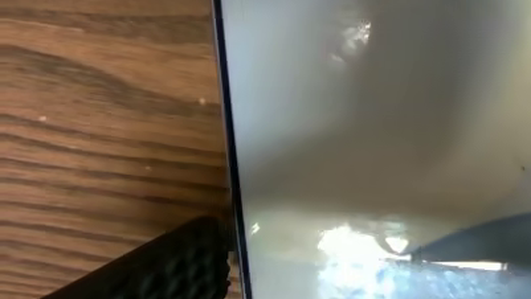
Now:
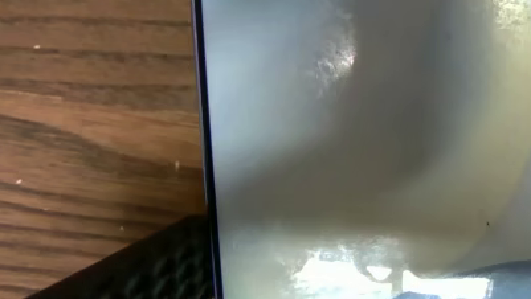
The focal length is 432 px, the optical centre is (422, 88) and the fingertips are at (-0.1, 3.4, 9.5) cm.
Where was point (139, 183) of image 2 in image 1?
[164, 121]
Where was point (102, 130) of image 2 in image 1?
[125, 64]
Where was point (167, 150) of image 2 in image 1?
[191, 86]
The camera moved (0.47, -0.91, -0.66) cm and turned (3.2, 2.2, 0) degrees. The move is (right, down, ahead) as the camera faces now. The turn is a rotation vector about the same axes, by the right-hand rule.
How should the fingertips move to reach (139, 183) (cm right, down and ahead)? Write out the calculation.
Same point in image 1: (164, 121)
Lens distortion: small
With the camera's turn undone = (164, 121) rotated by (-3.2, -2.2, 0) degrees = (139, 147)
Parallax in y = 147 - 183 = -36 px
Pixels from centre = 147 - 88 = 59 px
Depth = (focal length * move down - pixels from centre * move ahead) / parallax = (432 * (-0.91) - 59 * (-0.66)) / (-36) = (-393.12 - (-38.94)) / (-36) = -354.18 / (-36) = 9.8 cm
Right of the camera = (x - centre x) * depth / focal length = (139 - 422) * 9.8 / 432 = -6.4 cm
Down from the camera = (y - centre y) * depth / focal length = (183 - 88) * 9.8 / 432 = 2.2 cm
From the fingertips = (right, down, depth) - fingertips = (-6.4, 2.2, 9.8) - (-0.1, 3.4, 9.5) = (-6.3, -1.2, 0.3) cm
Between the fingers? no
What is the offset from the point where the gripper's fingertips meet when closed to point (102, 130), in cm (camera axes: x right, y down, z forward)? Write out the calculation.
Same point in image 1: (125, 64)
Lens distortion: small
With the camera's turn undone = (125, 64) rotated by (-3.2, -2.2, 0) degrees = (100, 88)
Parallax in y = 88 - 130 = -42 px
Pixels from centre = 88 - 88 = 0 px
Depth = (focal length * move down - pixels from centre * move ahead) / parallax = (432 * (-0.91) - 0 * (-0.66)) / (-42) = (-393.12 - 0) / (-42) = -393.12 / (-42) = 9.4 cm
Right of the camera = (x - centre x) * depth / focal length = (102 - 422) * 9.4 / 432 = -7.0 cm
Down from the camera = (y - centre y) * depth / focal length = (130 - 88) * 9.4 / 432 = 0.9 cm
From the fingertips = (right, down, depth) - fingertips = (-7.0, 0.9, 9.4) - (-0.1, 3.4, 9.5) = (-6.9, -2.5, -0.1) cm
Between the fingers? no
